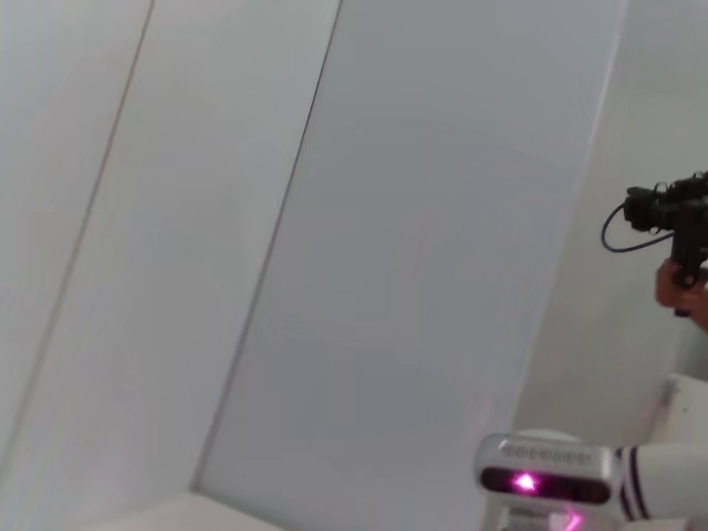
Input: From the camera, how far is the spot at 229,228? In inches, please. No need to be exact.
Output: 34
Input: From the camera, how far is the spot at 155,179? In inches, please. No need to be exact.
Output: 26
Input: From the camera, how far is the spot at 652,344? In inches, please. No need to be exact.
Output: 72
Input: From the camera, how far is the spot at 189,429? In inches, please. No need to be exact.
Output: 36
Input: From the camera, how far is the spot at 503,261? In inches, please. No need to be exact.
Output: 36
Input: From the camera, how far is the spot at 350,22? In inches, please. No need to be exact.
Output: 39
